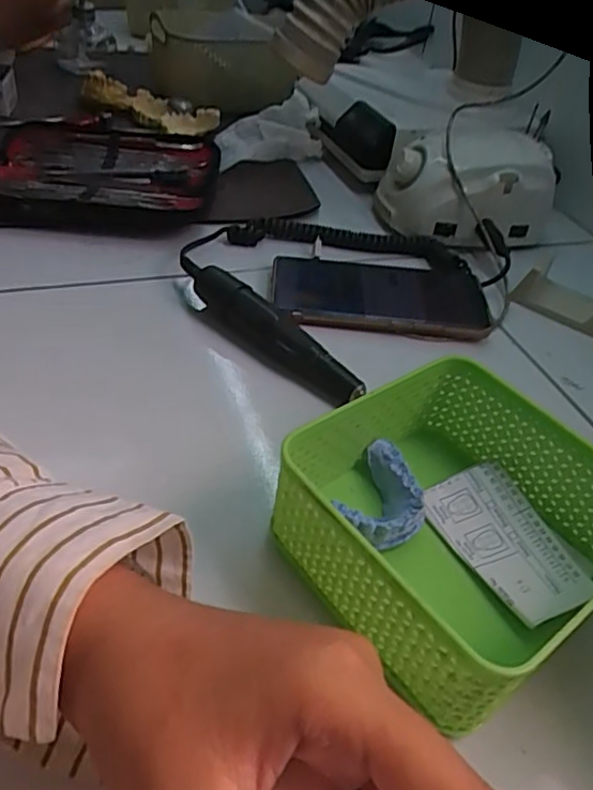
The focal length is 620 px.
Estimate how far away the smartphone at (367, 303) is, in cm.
46.1
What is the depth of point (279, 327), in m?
0.395
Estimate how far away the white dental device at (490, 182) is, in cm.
54.4
